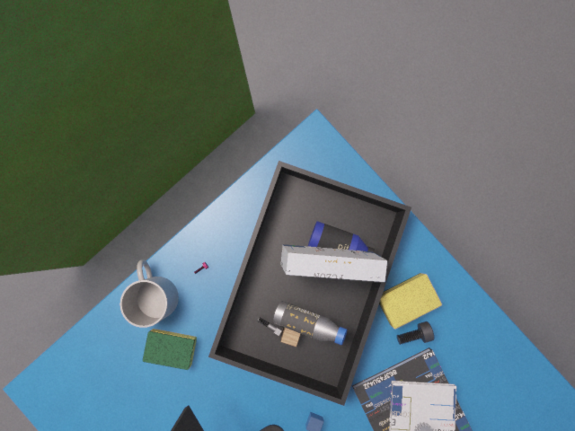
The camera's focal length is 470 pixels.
Check whether the distance from the camera to the cube @ (290, 337) is below 70 cm.
no
Which is closer to where the photo was taken from, point (453, 242) or the box @ (332, 263)?
the box @ (332, 263)
how far is point (181, 336) from the cube @ (290, 337) in real life
21.1 cm
depth of the bottle @ (308, 323)
85.0 cm
